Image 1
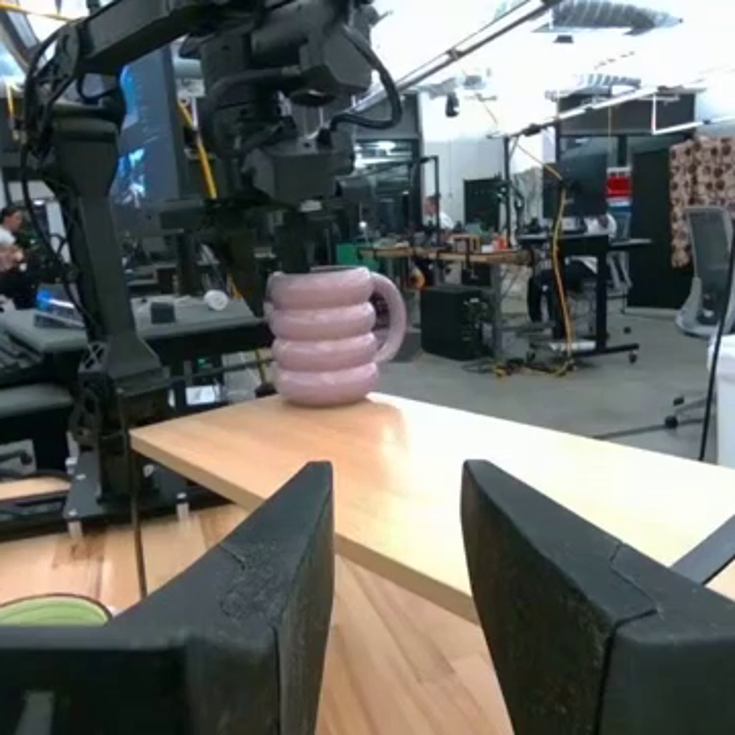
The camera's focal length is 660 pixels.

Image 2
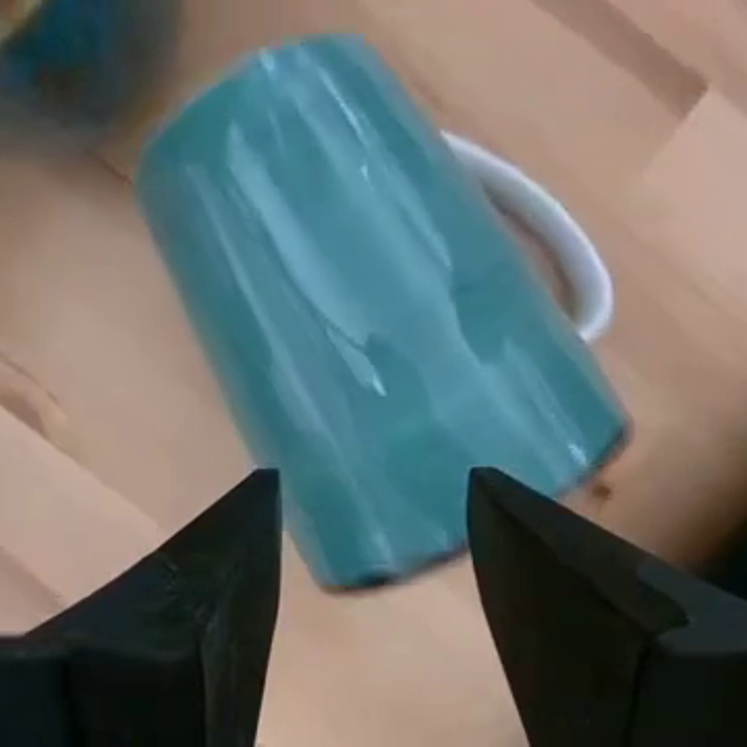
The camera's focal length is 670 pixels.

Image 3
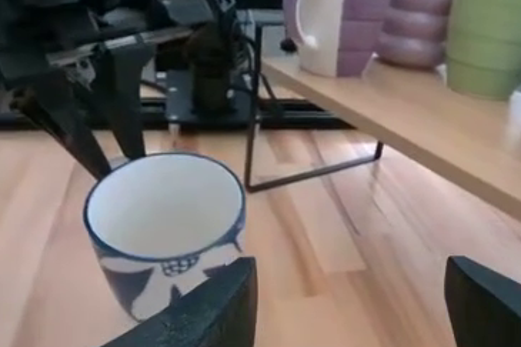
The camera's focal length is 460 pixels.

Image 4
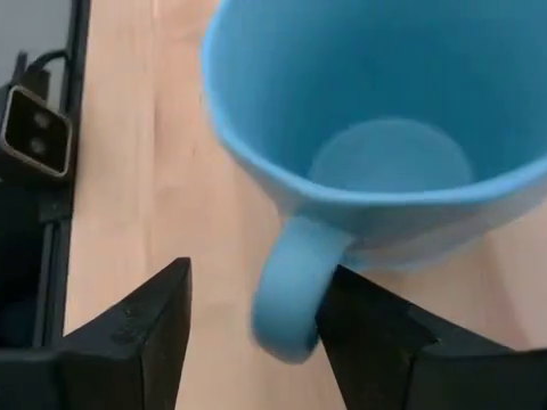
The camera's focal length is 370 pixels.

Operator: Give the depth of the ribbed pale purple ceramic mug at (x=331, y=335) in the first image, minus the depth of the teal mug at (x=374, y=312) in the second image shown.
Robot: 14.7in
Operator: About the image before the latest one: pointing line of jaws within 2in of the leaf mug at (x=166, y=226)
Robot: no
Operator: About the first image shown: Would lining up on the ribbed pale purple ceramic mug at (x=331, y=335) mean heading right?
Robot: no
